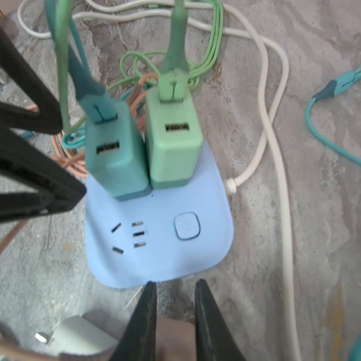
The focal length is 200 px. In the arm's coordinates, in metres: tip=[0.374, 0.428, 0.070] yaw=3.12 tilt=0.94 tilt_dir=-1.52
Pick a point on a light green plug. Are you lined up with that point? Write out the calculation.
Light green plug: pixel (173, 147)
Going straight down, the gripper lands at: (177, 289)
Gap right in the picture ≈ 0.005 m
Gap up in the picture ≈ 0.059 m
Picture right, in the arm's axes = (cos(yaw), sin(yaw)) = (cos(3.12), sin(3.12)) = (-1.000, 0.022)
Picture up, in the arm's axes = (-sin(yaw), cos(yaw)) = (-0.022, -1.000)
Move = gap right * picture right + gap up * picture up = 0.005 * (-1.000, 0.022) + 0.059 * (-0.022, -1.000) = (-0.006, -0.059) m
Goal = tip + move = (0.374, 0.428) + (-0.006, -0.059) = (0.368, 0.369) m
Length of the move = sqrt((-0.006)^2 + (-0.059)^2) = 0.059 m
Lined up (within 0.02 m)? 0.059 >= 0.02, so no
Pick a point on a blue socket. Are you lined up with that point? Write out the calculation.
Blue socket: pixel (159, 247)
Going straight down, the gripper lands at: (177, 289)
Gap right in the picture ≈ -0.009 m
Gap up in the picture ≈ 0.023 m
Picture right, in the arm's axes = (cos(yaw), sin(yaw)) = (cos(3.12), sin(3.12)) = (-1.000, 0.022)
Picture up, in the arm's axes = (-sin(yaw), cos(yaw)) = (-0.022, -1.000)
Move = gap right * picture right + gap up * picture up = -0.009 * (-1.000, 0.022) + 0.023 * (-0.022, -1.000) = (0.008, -0.023) m
Goal = tip + move = (0.374, 0.428) + (0.008, -0.023) = (0.382, 0.405) m
Length of the move = sqrt(0.008^2 + (-0.023)^2) = 0.024 m
Lined up (within 0.02 m)? 0.024 >= 0.02, so no
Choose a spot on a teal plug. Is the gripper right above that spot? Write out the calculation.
Teal plug: pixel (116, 162)
Going straight down, the gripper lands at: (177, 289)
Gap right in the picture ≈ -0.024 m
Gap up in the picture ≈ 0.053 m
Picture right, in the arm's axes = (cos(yaw), sin(yaw)) = (cos(3.12), sin(3.12)) = (-1.000, 0.022)
Picture up, in the arm's axes = (-sin(yaw), cos(yaw)) = (-0.022, -1.000)
Move = gap right * picture right + gap up * picture up = -0.024 * (-1.000, 0.022) + 0.053 * (-0.022, -1.000) = (0.023, -0.054) m
Goal = tip + move = (0.374, 0.428) + (0.023, -0.054) = (0.397, 0.374) m
Length of the move = sqrt(0.023^2 + (-0.054)^2) = 0.059 m
Lined up (within 0.02 m)? 0.059 >= 0.02, so no
